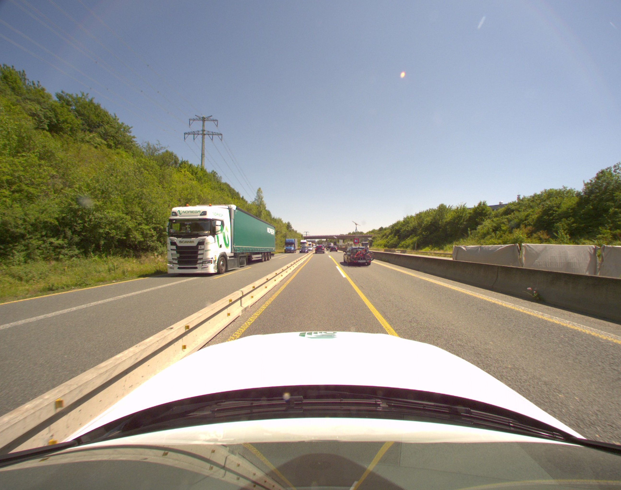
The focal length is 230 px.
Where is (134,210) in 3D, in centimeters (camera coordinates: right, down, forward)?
(-1210, -218, 1557)

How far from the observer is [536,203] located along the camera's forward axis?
1522 inches

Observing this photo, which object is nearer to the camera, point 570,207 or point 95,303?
point 95,303

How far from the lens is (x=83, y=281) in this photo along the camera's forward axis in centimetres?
942

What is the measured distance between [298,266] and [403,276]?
8251mm

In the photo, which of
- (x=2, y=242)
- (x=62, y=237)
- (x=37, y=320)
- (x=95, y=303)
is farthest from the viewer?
(x=62, y=237)

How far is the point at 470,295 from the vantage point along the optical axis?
6915 millimetres

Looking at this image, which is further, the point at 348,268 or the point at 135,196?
the point at 135,196

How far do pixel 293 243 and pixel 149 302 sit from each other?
45.2m

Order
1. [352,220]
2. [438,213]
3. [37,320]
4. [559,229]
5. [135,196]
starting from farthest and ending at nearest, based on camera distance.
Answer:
1. [438,213]
2. [352,220]
3. [559,229]
4. [135,196]
5. [37,320]

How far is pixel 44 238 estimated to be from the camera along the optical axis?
10856 millimetres

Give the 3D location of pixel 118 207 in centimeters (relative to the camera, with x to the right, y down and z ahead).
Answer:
(-1264, -229, 1499)

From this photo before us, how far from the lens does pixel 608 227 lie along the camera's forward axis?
952 inches

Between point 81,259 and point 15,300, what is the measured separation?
612cm

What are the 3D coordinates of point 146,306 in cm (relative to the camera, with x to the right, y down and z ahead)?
(-434, 161, 600)

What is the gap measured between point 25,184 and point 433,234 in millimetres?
72440

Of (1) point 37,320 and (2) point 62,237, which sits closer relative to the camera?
(1) point 37,320

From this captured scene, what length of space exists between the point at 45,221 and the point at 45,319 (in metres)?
9.57

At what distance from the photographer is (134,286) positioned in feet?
30.3

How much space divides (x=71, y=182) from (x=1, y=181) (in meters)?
4.56

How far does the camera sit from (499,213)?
4749cm

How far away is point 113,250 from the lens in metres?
14.5

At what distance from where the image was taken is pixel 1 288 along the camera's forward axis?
313 inches
